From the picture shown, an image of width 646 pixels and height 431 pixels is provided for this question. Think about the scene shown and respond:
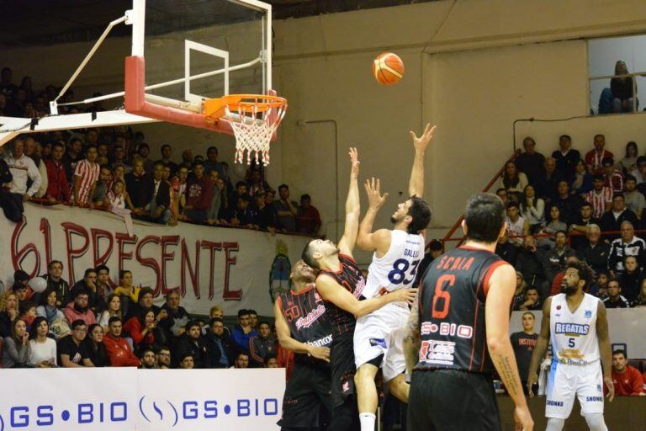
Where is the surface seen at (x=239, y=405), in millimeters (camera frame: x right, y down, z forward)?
(-961, 2177, 11617)

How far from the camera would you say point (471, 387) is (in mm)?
5375

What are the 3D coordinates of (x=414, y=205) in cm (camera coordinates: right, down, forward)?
(75, -8, 836)

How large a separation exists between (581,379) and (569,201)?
8.62 metres

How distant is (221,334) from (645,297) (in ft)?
23.1

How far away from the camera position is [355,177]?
31.9 feet

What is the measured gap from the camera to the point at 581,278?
11234mm

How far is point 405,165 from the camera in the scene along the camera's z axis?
71.8ft

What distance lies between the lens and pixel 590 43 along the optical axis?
20906 mm

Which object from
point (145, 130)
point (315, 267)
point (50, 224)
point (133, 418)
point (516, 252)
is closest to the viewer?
point (315, 267)

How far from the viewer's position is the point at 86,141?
18.2 metres

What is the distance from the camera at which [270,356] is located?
51.1 feet

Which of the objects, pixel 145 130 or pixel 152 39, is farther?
pixel 145 130

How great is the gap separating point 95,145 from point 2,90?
2.72m

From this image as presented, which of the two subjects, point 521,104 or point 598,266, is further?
point 521,104

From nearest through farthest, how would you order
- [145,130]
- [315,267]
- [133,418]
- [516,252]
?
[315,267] < [133,418] < [516,252] < [145,130]

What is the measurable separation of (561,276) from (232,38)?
831 cm

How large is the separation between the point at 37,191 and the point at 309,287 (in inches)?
256

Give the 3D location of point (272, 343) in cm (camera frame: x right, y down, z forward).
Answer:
(-84, 209, 1661)

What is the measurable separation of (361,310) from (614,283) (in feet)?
30.8

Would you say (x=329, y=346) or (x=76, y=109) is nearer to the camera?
(x=329, y=346)

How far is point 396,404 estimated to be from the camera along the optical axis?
959 centimetres

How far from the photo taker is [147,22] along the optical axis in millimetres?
9664
